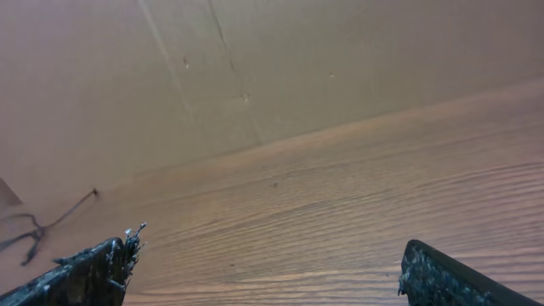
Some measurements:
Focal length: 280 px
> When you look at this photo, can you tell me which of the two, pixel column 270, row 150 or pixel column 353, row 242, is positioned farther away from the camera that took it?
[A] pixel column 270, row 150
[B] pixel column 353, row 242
A
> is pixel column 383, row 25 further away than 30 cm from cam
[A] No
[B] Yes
B
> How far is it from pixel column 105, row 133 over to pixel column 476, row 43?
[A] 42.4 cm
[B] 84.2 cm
B
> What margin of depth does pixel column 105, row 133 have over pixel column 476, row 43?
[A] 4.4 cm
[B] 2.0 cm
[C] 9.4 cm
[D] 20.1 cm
D
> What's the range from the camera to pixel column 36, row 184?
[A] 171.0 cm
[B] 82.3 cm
B
